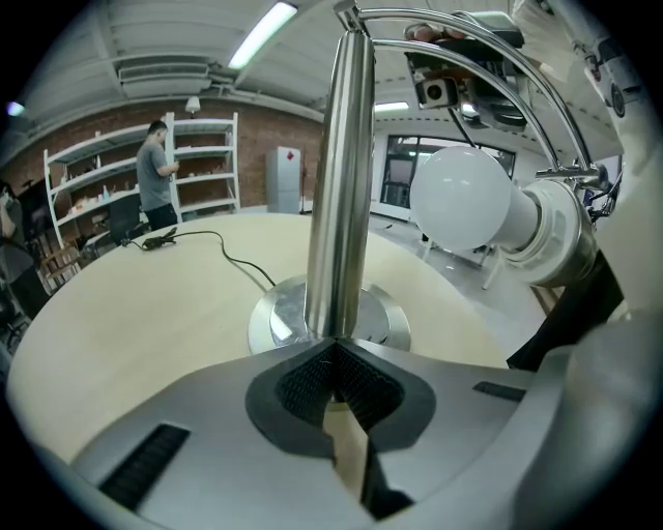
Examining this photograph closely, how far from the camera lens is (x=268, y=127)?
98.12 inches

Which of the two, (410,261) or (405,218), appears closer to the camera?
(410,261)

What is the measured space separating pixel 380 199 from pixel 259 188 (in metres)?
3.604

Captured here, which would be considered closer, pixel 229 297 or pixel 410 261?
pixel 229 297

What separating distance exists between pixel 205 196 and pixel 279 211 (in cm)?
143.4

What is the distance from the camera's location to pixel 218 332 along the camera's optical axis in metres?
0.127

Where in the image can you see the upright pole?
(347,186)

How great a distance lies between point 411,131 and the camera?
10.915ft

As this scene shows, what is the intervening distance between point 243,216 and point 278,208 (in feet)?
8.875

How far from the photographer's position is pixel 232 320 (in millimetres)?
144

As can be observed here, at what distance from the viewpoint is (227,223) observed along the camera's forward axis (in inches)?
18.71

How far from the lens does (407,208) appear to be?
435.3cm

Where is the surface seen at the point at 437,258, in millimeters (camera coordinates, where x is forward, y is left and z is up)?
(2309, -1697, 66)

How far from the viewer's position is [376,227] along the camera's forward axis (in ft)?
11.815

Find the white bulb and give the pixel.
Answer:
(461, 197)

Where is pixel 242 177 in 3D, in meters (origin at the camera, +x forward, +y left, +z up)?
(2.630, 1.830, 1.696)

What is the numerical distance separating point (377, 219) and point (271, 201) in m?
2.875

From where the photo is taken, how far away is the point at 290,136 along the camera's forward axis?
2914 millimetres

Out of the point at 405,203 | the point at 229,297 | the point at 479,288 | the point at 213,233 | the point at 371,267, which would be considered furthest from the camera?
the point at 405,203
